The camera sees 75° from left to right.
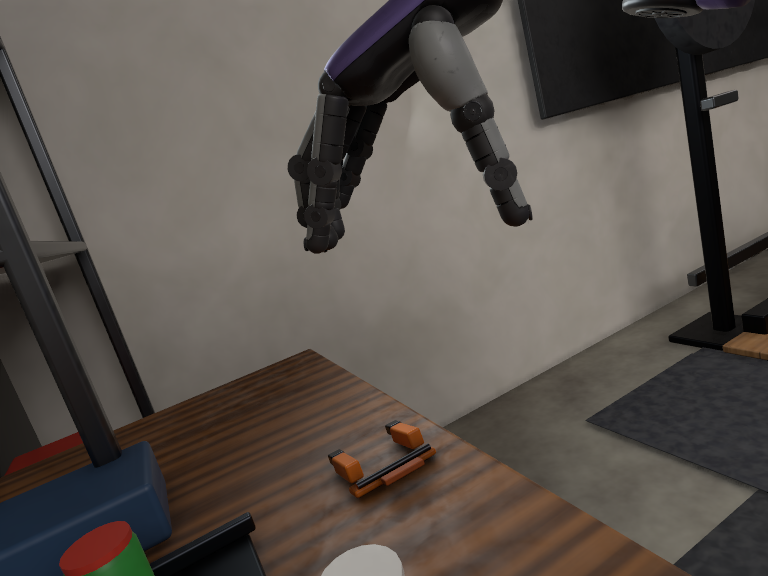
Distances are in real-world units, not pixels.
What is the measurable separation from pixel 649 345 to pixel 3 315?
9.177ft

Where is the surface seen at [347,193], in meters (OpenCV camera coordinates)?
(-0.043, -0.110, 0.587)

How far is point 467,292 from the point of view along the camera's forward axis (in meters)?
2.402

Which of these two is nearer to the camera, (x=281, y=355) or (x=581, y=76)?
(x=281, y=355)

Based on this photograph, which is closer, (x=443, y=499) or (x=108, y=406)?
(x=443, y=499)

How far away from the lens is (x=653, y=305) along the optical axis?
3.017 metres

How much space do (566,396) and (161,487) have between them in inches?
79.02

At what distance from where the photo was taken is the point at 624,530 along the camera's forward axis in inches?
60.33

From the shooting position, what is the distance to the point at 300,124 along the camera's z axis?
1.978 metres

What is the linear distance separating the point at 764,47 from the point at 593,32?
4.897 ft

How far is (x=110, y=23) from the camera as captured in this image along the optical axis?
166.8cm

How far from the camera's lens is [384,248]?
7.172 feet

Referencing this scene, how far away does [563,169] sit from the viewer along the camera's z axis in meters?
2.610

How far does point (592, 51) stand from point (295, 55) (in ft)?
4.912

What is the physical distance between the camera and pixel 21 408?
153.3cm

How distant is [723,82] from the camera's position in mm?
3144

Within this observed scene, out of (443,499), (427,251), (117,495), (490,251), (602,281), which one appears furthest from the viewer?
(602,281)

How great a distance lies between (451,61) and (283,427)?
730mm

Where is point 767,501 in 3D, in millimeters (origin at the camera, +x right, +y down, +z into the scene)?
(1132, 630, 1486)

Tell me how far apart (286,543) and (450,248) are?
1.837m

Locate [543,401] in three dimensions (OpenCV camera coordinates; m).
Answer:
(0.753, 0.536, 2.378)

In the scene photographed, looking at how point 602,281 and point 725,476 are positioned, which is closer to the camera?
point 725,476

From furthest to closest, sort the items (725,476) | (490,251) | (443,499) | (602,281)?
(602,281) → (490,251) → (725,476) → (443,499)
